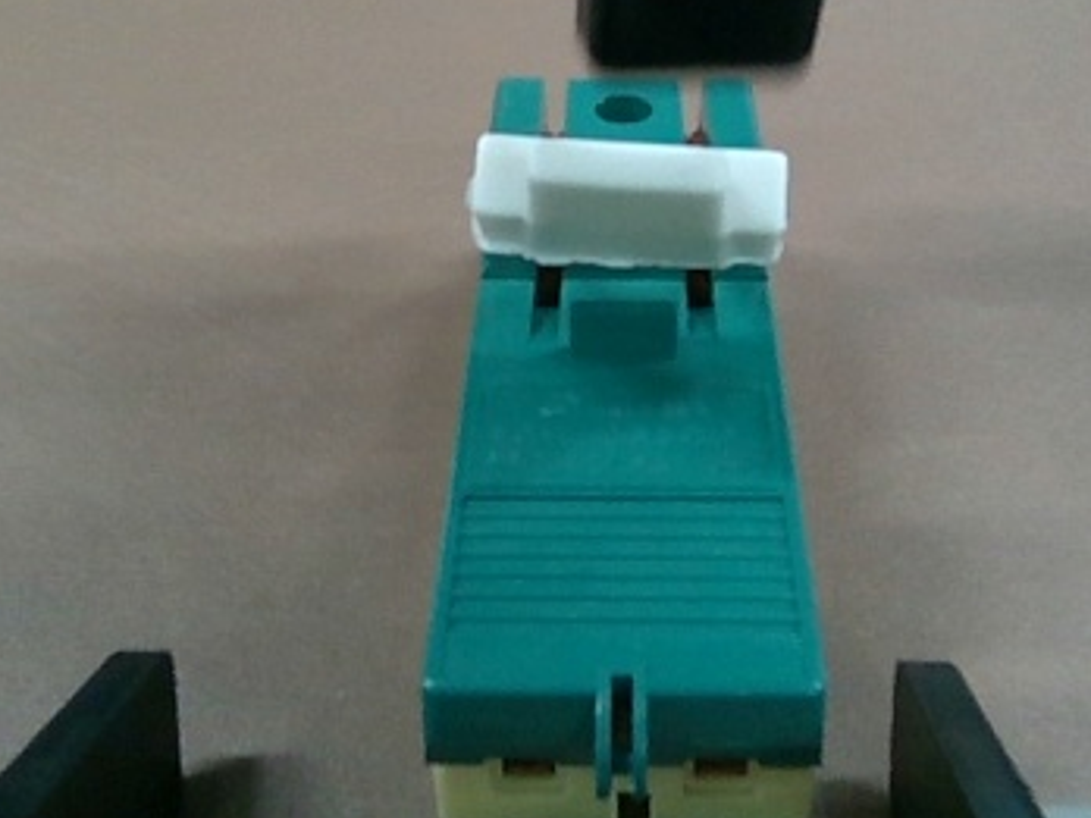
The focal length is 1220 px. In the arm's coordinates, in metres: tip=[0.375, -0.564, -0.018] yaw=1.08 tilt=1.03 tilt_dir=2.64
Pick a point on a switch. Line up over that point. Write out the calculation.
Switch: at (616, 540)
Spot straight below the gripper: (535, 729)
Error right in the picture: about 0.011 m
Error up in the picture: about -0.001 m
Picture right, in the arm's axes = (cos(yaw), sin(yaw)) = (cos(1.08), sin(1.08)) = (0.471, 0.882)
Picture up, in the arm's axes = (-sin(yaw), cos(yaw)) = (-0.882, 0.471)
Move = error right * picture right + error up * picture up = 0.011 * (0.471, 0.882) + (-0.001) * (-0.882, 0.471) = (0.006, 0.009) m
Target = tip + move = (0.375, -0.564) + (0.006, 0.009) = (0.381, -0.555) m
Length of the move = sqrt(0.006^2 + 0.009^2) = 0.011 m
Lined up before moving (within 0.02 m)? 0.011 < 0.02, so yes
